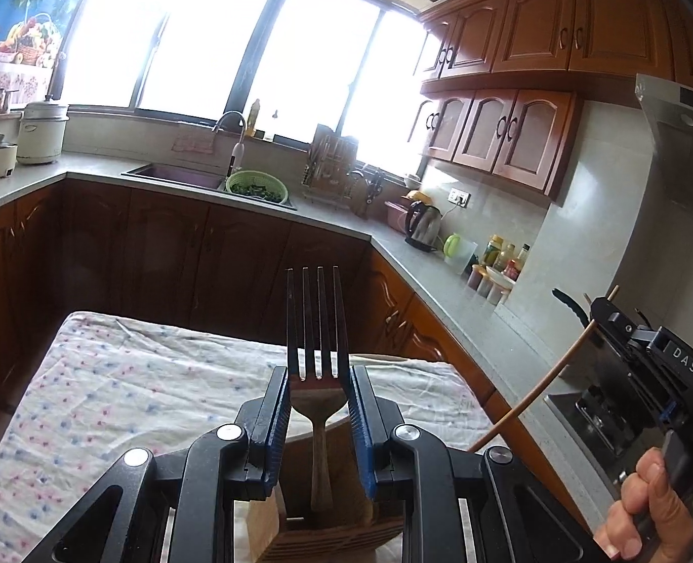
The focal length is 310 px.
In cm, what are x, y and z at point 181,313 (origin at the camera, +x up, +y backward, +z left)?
(-14.3, -130.1, 75.9)

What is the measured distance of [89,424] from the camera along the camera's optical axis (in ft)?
0.789

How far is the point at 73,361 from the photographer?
11.79 inches

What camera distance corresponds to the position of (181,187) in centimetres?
109.3

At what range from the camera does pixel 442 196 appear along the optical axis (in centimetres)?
186.1

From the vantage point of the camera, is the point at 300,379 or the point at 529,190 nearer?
the point at 300,379

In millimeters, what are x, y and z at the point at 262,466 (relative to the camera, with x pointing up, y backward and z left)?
(-48, -68, 21)

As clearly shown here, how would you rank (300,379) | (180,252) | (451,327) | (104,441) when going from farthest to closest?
(180,252) > (451,327) > (104,441) > (300,379)

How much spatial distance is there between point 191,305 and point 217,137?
0.923 metres

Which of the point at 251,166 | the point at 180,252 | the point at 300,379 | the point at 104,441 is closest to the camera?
the point at 300,379

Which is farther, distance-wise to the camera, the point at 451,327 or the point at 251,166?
the point at 251,166

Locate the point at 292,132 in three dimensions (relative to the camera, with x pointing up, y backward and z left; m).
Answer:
(0.924, -1.757, 0.313)

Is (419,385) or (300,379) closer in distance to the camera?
(300,379)

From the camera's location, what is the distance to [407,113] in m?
1.809

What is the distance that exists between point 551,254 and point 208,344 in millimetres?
1007

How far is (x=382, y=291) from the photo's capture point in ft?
3.971

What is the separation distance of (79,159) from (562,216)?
211.4cm

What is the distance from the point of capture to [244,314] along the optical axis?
139.7 centimetres

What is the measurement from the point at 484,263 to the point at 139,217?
1.501m

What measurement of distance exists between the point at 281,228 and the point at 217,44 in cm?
133.7

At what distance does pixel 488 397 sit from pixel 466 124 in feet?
4.000

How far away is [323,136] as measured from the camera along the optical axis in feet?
5.089

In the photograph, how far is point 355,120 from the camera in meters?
1.838
